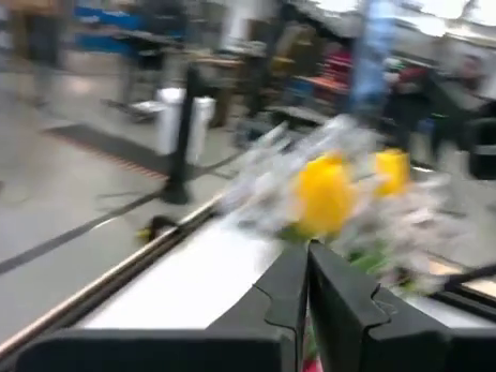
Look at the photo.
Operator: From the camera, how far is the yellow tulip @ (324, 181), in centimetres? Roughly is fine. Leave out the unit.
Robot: 20
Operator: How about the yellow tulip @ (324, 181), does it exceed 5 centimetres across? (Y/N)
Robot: N
